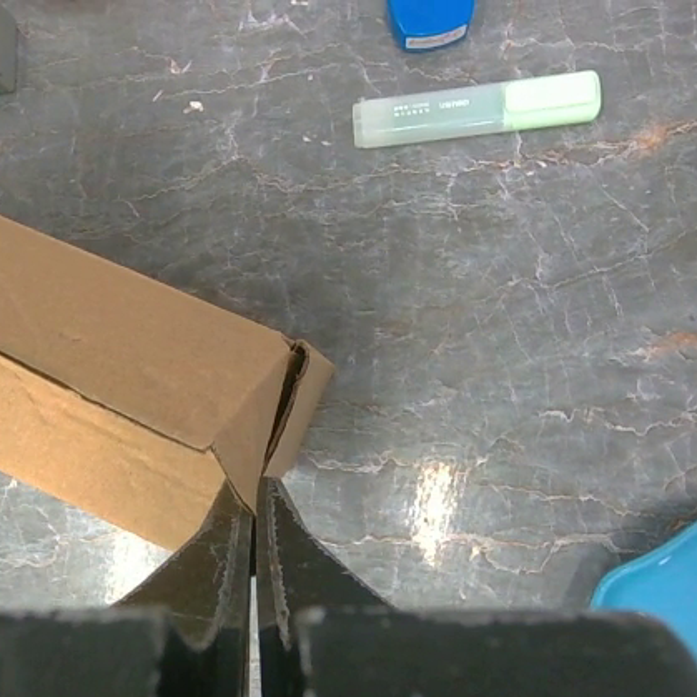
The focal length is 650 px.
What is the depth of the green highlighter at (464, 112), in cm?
30.3
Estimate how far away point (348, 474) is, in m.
0.337
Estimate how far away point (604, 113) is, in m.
0.318
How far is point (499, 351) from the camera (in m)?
0.325
